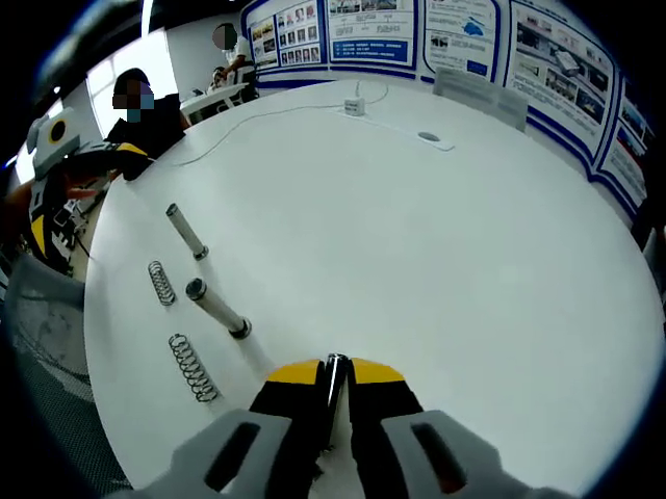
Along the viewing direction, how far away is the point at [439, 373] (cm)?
11.1 centimetres
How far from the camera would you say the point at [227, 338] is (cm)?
13.0 centimetres
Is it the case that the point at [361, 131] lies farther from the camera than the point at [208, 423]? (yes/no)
Yes
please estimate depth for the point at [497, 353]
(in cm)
11.2 centimetres
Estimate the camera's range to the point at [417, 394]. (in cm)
10.5 centimetres
